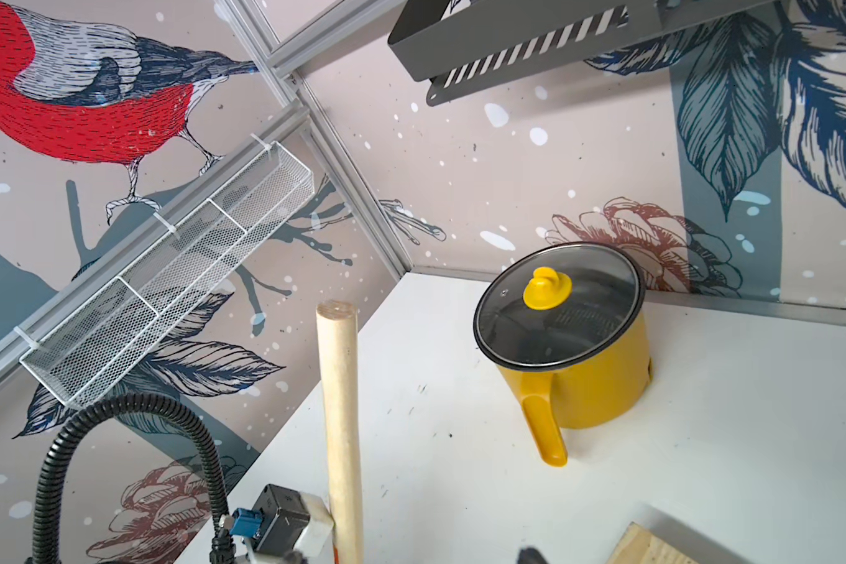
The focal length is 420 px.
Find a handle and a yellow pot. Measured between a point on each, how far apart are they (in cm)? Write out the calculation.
Handle: pixel (536, 383), depth ≈ 39.0 cm
Yellow pot: pixel (557, 323), depth ≈ 41.0 cm
Difference in the image plane ≈ 5.8 cm
Depth difference = 41.0 − 39.0 = 2.0 cm
Straight-line distance = √(difference in the image plane² + depth difference²) = √(5.8² + 2.0²) = 6.1 cm
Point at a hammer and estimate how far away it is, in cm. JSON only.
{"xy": [345, 429], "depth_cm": 26.6}
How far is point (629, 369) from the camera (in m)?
0.412
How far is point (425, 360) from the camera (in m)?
0.674
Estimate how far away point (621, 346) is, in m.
0.385
